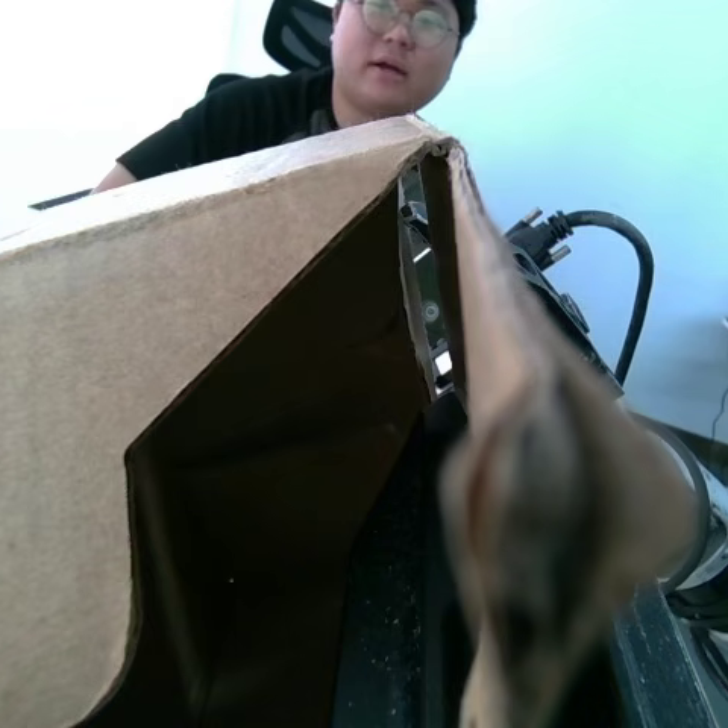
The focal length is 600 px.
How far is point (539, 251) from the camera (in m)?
0.249
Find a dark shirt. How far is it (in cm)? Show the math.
Pixel: (275, 102)
Edges: (139, 143), (330, 93)
Size in the image = sqrt((330 - 139)^2 + (143 - 93)^2) = 197 px
True size: about 28.8 cm
Distance = focal length * true size / size in the image = 600 * 28.8 / 197 = 87.7 cm
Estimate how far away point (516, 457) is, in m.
0.061
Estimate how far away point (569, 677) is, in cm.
6.1
